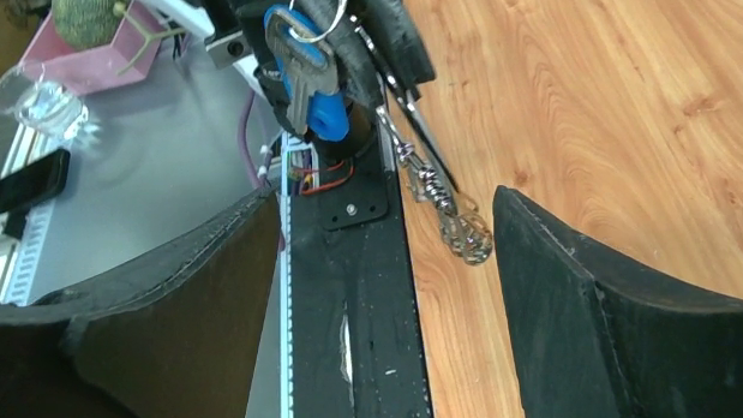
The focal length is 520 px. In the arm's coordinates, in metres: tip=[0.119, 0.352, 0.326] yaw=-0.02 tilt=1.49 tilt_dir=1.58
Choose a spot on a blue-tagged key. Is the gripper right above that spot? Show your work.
Blue-tagged key: at (305, 84)
Going straight down, the gripper lands at: (505, 387)
Gap right in the picture ~ -0.010 m
Gap up in the picture ~ 0.027 m
Picture right, in the arm's axes = (cos(yaw), sin(yaw)) = (cos(-0.02), sin(-0.02)) = (1.000, -0.020)
Picture up, in the arm's axes = (-sin(yaw), cos(yaw)) = (0.020, 1.000)
Move = gap right * picture right + gap up * picture up = -0.010 * (1.000, -0.020) + 0.027 * (0.020, 1.000) = (-0.009, 0.027) m
Target = tip + move = (0.119, 0.352) + (-0.009, 0.027) = (0.110, 0.379) m
Length of the move = sqrt((-0.009)**2 + 0.027**2) = 0.028 m
Lined up (within 0.02 m)? 0.028 >= 0.02, so no
